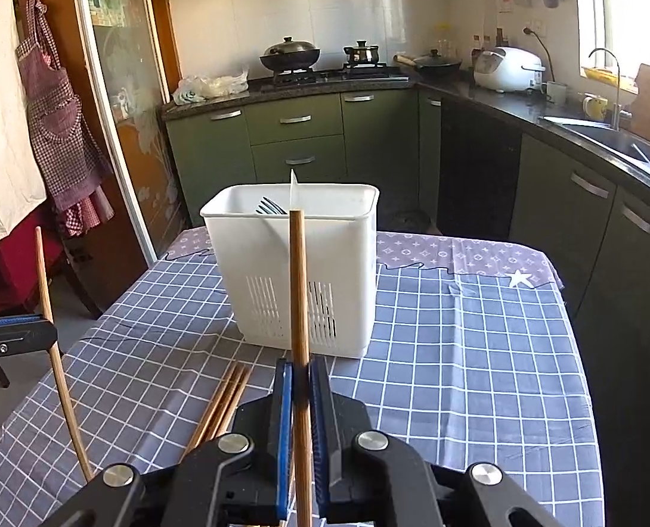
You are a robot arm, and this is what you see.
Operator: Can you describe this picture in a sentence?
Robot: A gripper holds a wooden chopstick over a table with a checked cloth and a white plastic container, in a kitchen with a stove and a sink.
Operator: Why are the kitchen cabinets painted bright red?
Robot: The kitchen cabinets are not red; they are a dull green.
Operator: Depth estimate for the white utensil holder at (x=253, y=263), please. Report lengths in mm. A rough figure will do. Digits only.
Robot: 309
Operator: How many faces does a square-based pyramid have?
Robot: A square-based pyramid has five faces: one square and four triangles.
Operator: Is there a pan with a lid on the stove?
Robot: Yes, a dark pan with a lid is sitting on the stove.
